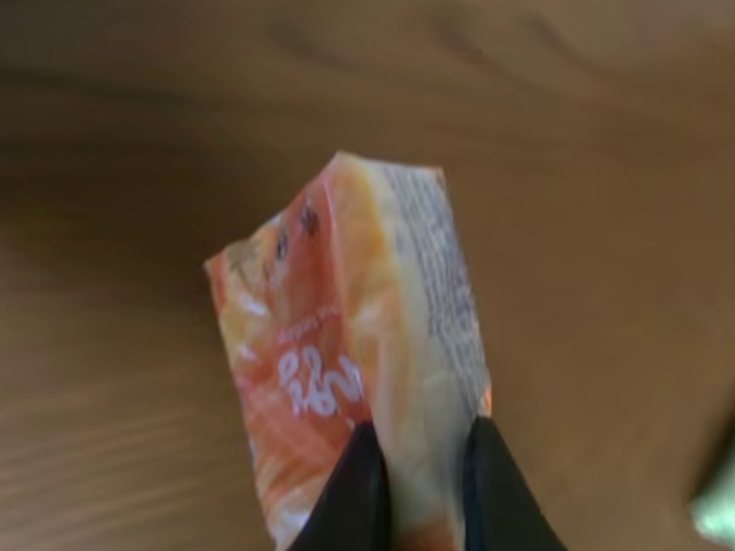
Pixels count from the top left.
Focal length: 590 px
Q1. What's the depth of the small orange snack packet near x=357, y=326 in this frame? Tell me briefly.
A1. 0.090m.

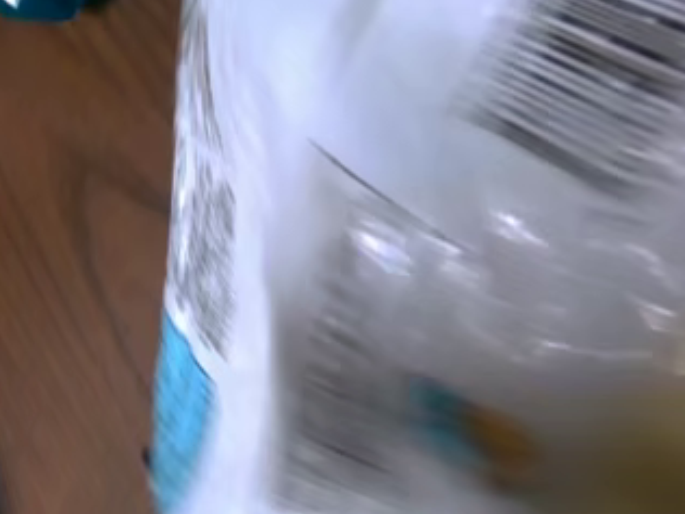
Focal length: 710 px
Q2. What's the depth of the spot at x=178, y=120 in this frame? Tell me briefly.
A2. 0.215m.

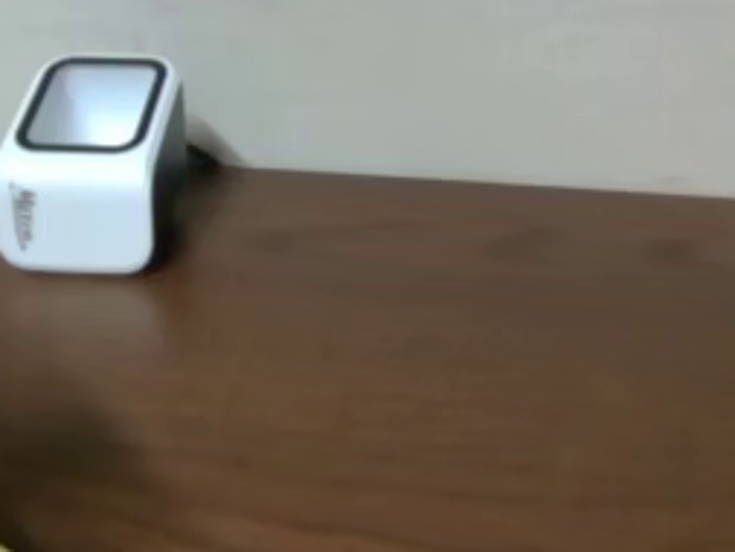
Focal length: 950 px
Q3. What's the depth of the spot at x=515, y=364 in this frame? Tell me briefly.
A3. 0.420m.

